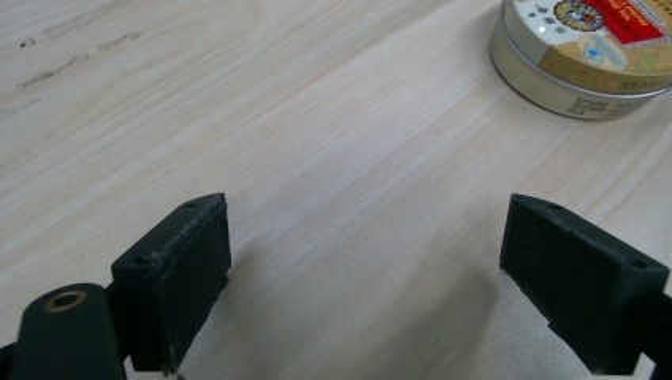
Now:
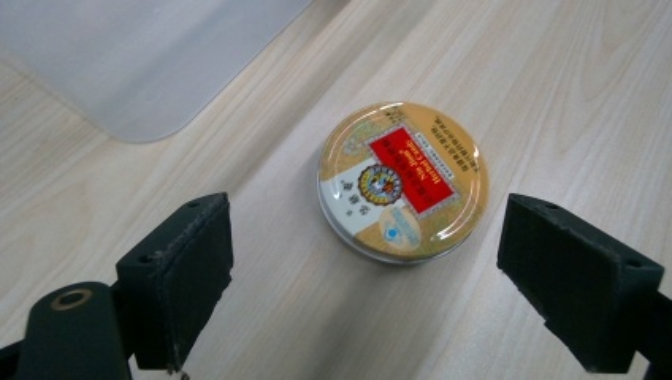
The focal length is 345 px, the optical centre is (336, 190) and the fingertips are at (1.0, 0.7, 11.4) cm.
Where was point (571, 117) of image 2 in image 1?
out of view
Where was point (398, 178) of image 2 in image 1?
[598, 14]
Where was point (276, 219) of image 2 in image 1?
[440, 54]
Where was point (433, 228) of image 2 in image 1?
[641, 58]
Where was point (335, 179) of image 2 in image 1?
[529, 3]
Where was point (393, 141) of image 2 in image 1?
out of view
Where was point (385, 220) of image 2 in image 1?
[585, 42]
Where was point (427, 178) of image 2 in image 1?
[632, 19]
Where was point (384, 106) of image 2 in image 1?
out of view
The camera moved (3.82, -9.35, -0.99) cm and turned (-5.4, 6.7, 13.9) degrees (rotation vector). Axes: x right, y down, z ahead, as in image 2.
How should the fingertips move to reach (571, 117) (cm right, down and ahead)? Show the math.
Same point in image 1: out of view, so can't triangulate
Depth by eye ≈ 18.2 cm
Right of the camera = (x - centre x) · depth / focal length = (571 - 336) · 18.2 / 345 = 12.4 cm
Down from the camera = (y - centre y) · depth / focal length = (117 - 190) · 18.2 / 345 = -3.9 cm
Offset = (right, down, depth) - fingertips = (12.4, -3.9, 18.2) - (1.0, 0.7, 11.4) = (11.4, -4.6, 6.8) cm
Between the fingers? no
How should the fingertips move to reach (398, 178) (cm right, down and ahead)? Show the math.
Same point in image 1: (598, 14)
Lens distortion: small
Without the rotation = (598, 14) rotated by (5.4, -6.7, -13.9) degrees = (502, -68)
Shift in y = -68 - 178 = -246 px
Pixels from centre = -68 - 190 = -258 px
Depth = (focal length · move down - pixels from centre · move ahead) / shift = (345 · (-9.35) - (-258) · (-0.99)) / (-246) = (-3225.75 - 255.42) / (-246) = -3481.17 / (-246) = 14.2 cm
Right of the camera = (x - centre x) · depth / focal length = (398 - 336) · 14.2 / 345 = 2.6 cm
Down from the camera = (y - centre y) · depth / focal length = (178 - 190) · 14.2 / 345 = -0.5 cm
Offset = (right, down, depth) - fingertips = (2.6, -0.5, 14.2) - (1.0, 0.7, 11.4) = (1.6, -1.2, 2.8) cm
Between the fingers? no
